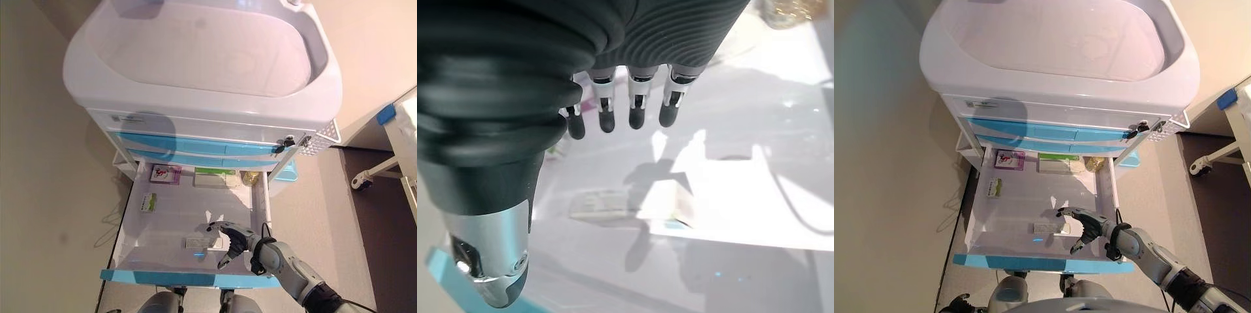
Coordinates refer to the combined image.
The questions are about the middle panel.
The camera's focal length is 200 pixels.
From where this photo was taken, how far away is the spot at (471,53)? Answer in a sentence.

Relative to the camera, the spot at (471,53) sits at a depth of 3.4 cm.

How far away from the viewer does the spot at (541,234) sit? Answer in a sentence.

As far as I can tell, the spot at (541,234) is 29.5 cm from the camera.

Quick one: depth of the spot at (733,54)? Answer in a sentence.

The camera sees the spot at (733,54) at a depth of 25.9 cm.

